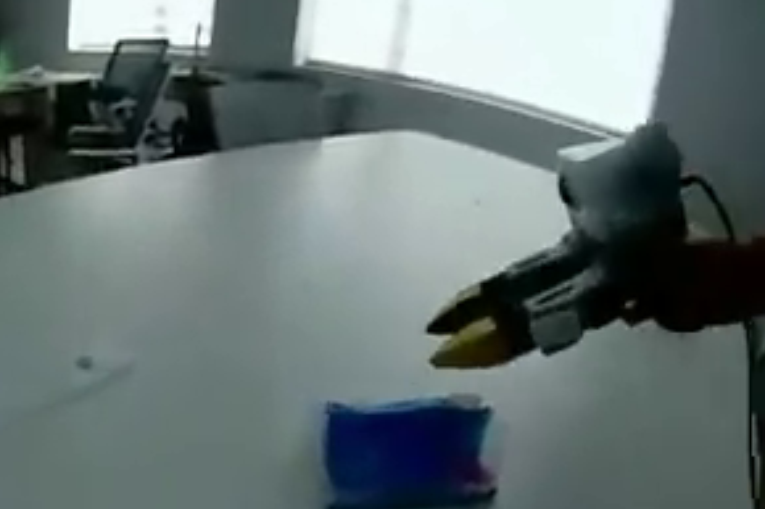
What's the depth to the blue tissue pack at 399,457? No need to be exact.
Approximately 16 in.
